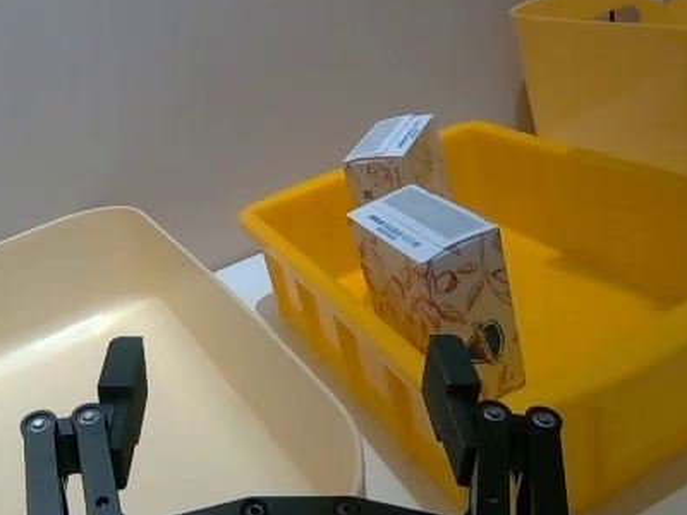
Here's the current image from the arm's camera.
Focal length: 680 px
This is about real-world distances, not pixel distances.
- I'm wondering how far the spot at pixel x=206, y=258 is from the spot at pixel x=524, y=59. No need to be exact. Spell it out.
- twenty-eight centimetres
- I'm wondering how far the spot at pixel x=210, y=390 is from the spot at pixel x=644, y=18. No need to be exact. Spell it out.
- forty-eight centimetres
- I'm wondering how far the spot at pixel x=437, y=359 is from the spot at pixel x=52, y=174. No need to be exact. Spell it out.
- thirty-four centimetres
